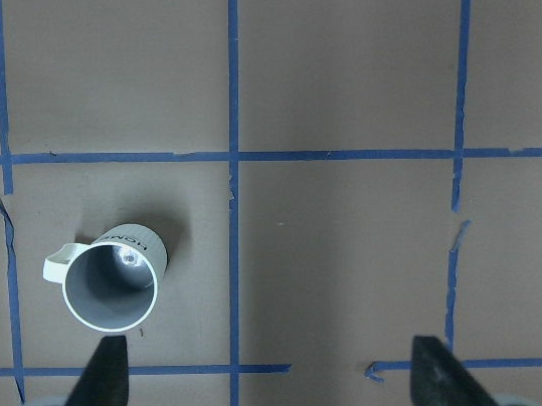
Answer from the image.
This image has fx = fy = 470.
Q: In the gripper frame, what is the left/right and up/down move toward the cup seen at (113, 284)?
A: Left: 14.1 cm, then down: 9.3 cm
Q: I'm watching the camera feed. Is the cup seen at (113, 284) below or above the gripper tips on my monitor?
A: Above
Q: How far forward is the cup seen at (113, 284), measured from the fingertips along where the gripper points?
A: 33.3 cm
